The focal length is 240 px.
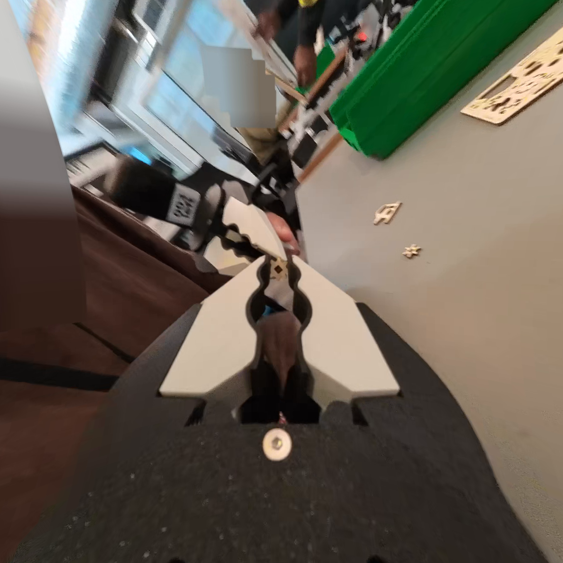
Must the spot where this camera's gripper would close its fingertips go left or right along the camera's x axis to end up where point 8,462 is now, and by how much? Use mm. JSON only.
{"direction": "left", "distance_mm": 184}

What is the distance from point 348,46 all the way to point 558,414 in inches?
63.27

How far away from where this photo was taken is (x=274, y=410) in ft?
0.900

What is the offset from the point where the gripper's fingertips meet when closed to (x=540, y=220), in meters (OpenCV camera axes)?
(0.179, -0.027, 0.011)

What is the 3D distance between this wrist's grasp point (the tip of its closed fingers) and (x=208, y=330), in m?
0.081

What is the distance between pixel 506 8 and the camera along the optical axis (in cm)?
28.9

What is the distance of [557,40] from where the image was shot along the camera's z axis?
0.245m

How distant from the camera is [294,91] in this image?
38.42 inches

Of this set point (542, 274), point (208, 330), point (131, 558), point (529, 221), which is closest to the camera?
point (131, 558)

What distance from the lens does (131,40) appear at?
3.620 m

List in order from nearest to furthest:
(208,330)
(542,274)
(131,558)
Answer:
(131,558), (208,330), (542,274)

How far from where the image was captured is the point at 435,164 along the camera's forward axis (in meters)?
0.288

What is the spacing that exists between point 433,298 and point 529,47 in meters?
0.350

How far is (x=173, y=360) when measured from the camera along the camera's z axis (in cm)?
7.2

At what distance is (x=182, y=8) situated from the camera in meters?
3.688

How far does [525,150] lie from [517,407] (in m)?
0.215

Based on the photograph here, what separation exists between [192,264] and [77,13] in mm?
3577

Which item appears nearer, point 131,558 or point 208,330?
point 131,558

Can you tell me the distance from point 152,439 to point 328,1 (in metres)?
4.128

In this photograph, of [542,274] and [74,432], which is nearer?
[542,274]

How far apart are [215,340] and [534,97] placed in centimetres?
35.7

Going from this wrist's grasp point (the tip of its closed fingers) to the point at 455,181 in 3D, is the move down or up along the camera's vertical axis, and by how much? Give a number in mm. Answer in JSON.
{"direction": "up", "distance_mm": 89}

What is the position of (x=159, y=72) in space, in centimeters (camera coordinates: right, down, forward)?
(-214.1, -366.7, 415.1)

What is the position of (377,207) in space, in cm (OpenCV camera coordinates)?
(13.6, -10.5, 33.3)

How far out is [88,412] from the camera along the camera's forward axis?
200 millimetres

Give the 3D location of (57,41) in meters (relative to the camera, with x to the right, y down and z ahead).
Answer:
(-2.221, -2.377, 2.340)
